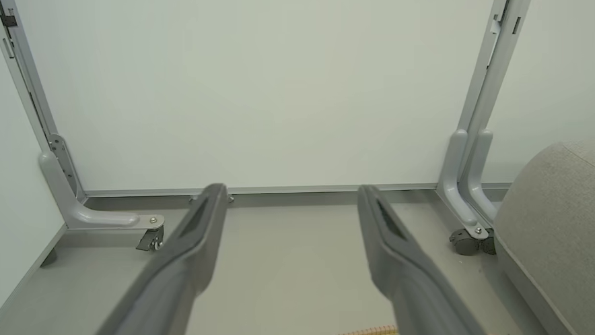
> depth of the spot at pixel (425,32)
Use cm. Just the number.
71.3
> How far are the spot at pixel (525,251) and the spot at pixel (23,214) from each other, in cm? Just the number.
92.1
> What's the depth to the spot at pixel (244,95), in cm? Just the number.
73.7
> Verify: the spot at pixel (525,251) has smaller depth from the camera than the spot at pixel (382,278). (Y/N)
N
